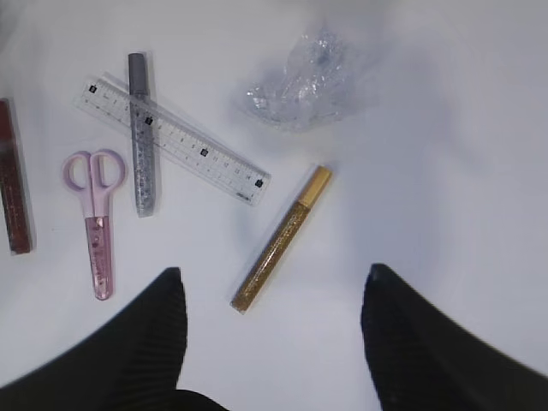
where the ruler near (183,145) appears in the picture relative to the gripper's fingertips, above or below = Above.
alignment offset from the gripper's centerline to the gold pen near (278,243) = Right 0.3 inches, then down 3.8 inches.
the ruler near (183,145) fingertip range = 9.2 inches.
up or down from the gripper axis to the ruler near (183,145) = Down.
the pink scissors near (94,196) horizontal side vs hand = Left.
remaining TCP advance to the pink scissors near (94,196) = 8.7 inches.
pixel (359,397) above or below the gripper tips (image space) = Below.
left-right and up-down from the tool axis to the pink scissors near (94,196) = Left 5.6 inches, then down 3.0 inches.
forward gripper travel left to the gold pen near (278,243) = 6.9 inches.
